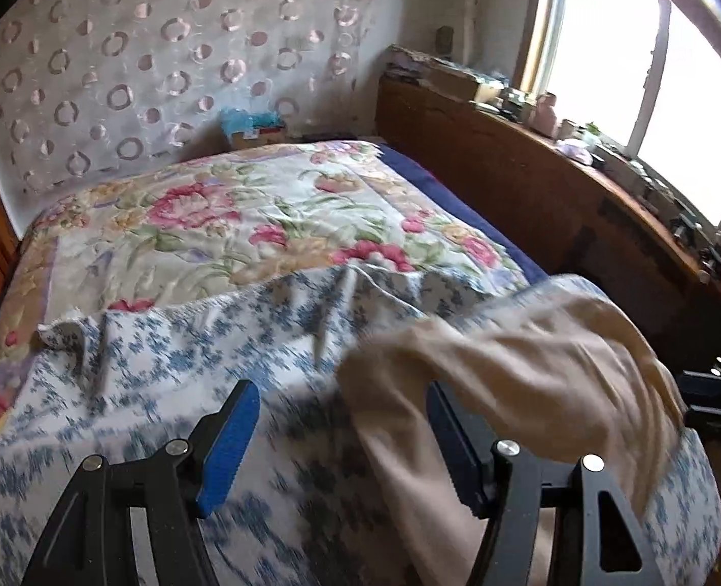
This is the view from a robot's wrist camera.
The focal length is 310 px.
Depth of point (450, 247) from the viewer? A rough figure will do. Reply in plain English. The photo places point (450, 247) at a depth of 30 inches.
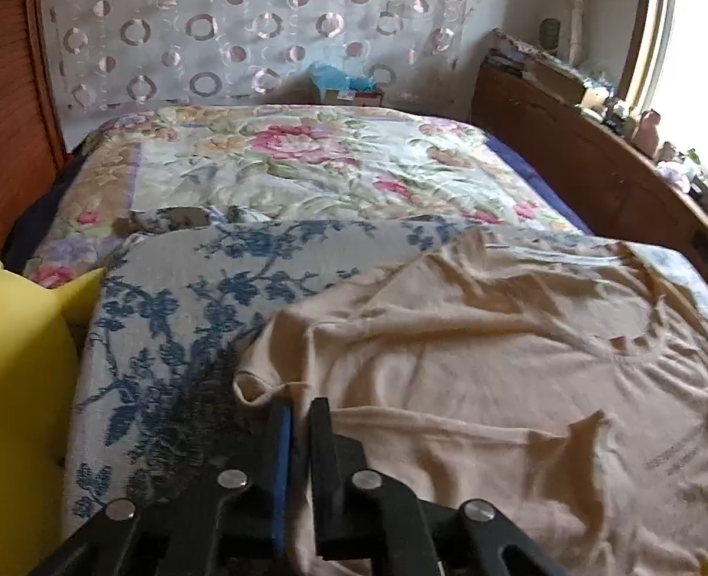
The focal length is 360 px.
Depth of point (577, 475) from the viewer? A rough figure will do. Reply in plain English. The photo places point (577, 475) at a depth of 5 inches.
